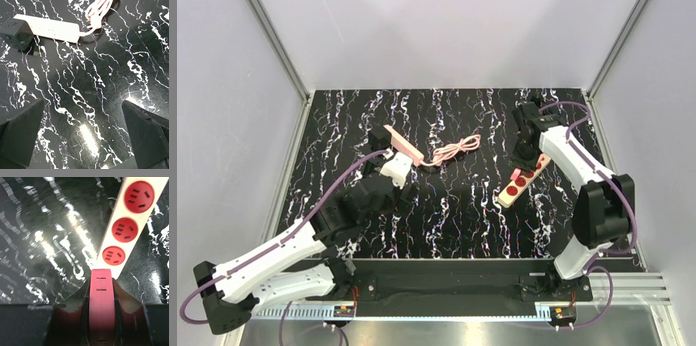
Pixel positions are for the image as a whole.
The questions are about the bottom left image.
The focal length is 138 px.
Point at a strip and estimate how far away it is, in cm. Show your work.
Pixel: (130, 216)
Edges: (112, 212), (143, 228)
Apparent size = √((143 - 112)² + (228 - 212)²) = 35 px
True size ≈ 4.8 cm
Depth = focal length × true size / apparent size = 138 × 4.8 / 35 = 18.9 cm
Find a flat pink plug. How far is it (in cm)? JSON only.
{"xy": [100, 300], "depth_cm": 9.3}
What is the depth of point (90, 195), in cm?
19.9
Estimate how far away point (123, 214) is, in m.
0.181
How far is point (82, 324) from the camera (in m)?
0.083
